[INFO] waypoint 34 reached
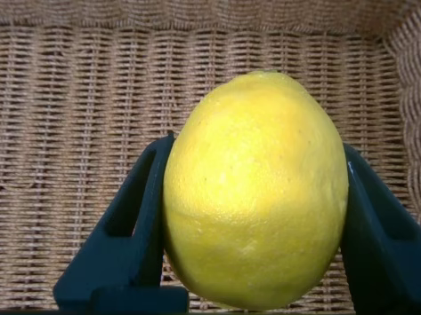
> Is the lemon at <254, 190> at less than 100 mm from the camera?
yes
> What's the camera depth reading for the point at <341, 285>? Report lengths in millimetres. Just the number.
191
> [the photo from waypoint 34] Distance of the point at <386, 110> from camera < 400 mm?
yes
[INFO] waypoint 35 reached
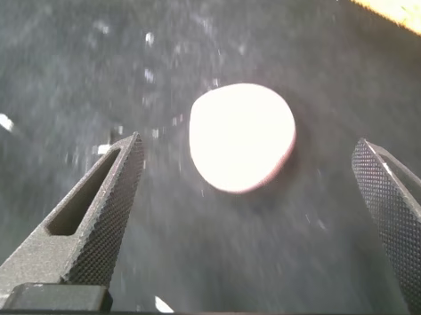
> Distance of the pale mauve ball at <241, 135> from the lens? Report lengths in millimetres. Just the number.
172
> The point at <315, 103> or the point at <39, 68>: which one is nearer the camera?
point at <315, 103>
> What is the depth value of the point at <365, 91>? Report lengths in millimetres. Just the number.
190
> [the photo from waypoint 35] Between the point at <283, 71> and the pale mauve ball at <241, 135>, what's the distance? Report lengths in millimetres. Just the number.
68
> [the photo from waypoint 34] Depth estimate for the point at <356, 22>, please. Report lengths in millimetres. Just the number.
215
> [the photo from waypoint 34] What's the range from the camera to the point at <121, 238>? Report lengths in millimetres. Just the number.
85
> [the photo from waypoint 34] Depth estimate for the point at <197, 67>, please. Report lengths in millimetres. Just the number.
222
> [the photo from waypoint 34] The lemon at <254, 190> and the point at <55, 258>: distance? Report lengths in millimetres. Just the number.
175
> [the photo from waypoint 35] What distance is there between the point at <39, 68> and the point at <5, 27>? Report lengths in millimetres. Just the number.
54
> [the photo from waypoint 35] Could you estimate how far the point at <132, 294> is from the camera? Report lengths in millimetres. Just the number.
229
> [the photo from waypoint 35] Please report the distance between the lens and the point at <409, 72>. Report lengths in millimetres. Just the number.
183
